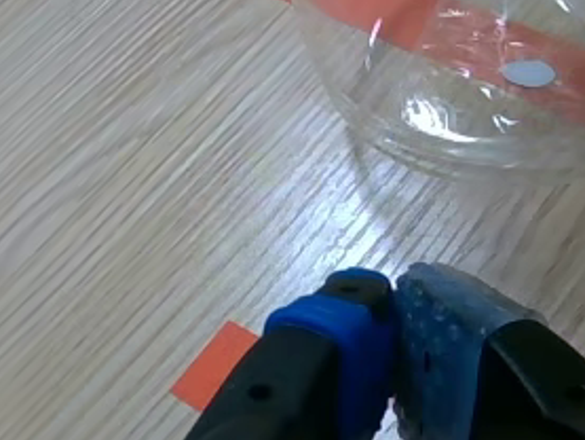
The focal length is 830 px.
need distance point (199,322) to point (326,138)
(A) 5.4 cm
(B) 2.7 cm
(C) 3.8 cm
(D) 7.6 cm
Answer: A
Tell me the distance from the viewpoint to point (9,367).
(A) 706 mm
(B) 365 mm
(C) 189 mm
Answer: C
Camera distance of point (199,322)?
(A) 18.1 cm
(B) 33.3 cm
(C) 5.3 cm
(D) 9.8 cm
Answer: A
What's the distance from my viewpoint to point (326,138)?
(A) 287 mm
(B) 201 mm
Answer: B
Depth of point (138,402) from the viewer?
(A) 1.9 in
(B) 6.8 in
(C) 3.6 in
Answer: B
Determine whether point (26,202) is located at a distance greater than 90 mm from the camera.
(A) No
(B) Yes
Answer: B
